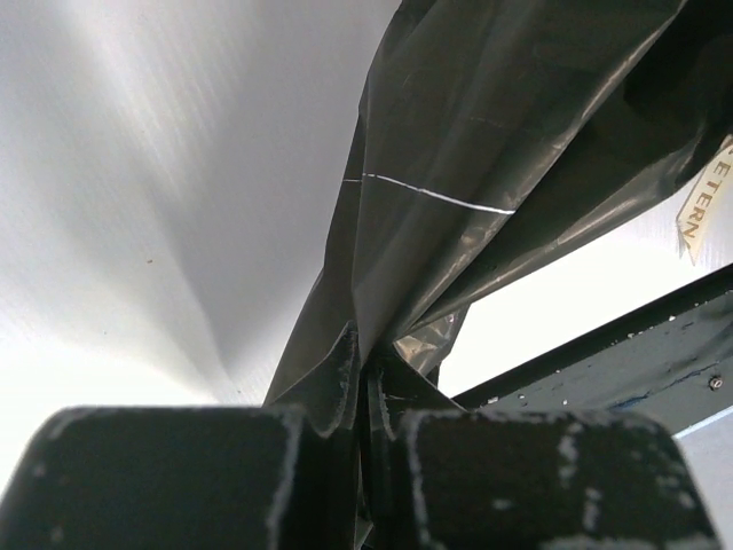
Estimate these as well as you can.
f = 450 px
The camera is separated from the black wrap seen at (481, 127) by 12 centimetres.
Ranking pixel (709, 182) and pixel (69, 64) by depth, the farther comes out as pixel (709, 182).
In this image, the depth of pixel (138, 41) is roughly 15 centimetres.
Of pixel (50, 124) and pixel (624, 403), the one sitting further away is pixel (624, 403).
The depth of pixel (241, 209) is 19 centimetres.
The camera is separated from pixel (26, 316) by 18 centimetres.
Going straight from the black wrap seen at (481, 127) to pixel (50, 124) covers 15 centimetres.
Measured point to point, pixel (26, 316) and pixel (138, 41) are 12 centimetres apart.
